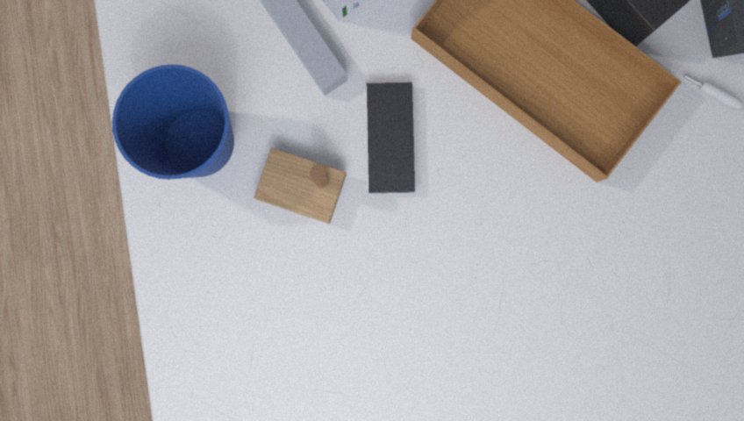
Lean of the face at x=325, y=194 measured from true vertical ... 90°
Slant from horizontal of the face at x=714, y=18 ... 90°
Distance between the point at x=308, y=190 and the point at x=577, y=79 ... 26.2 centimeters
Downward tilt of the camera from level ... 85°
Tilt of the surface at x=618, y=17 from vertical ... 0°
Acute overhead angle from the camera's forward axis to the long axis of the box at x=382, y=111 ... 1°
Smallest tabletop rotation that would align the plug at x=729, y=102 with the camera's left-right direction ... 29°
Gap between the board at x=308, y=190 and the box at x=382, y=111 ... 1.9 centimeters
